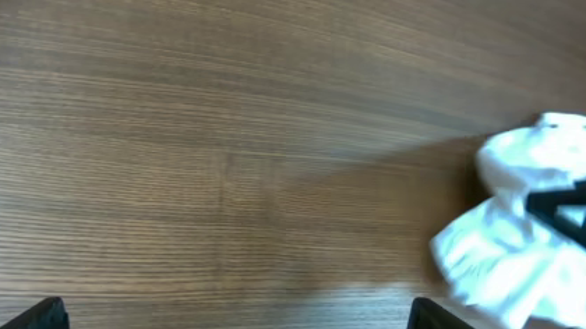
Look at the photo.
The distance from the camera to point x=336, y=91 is 0.379 m.
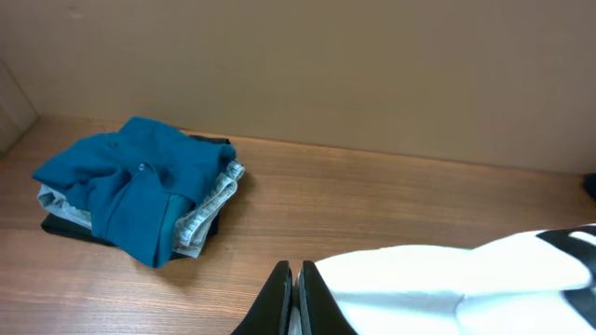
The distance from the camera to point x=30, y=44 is 0.541 m.
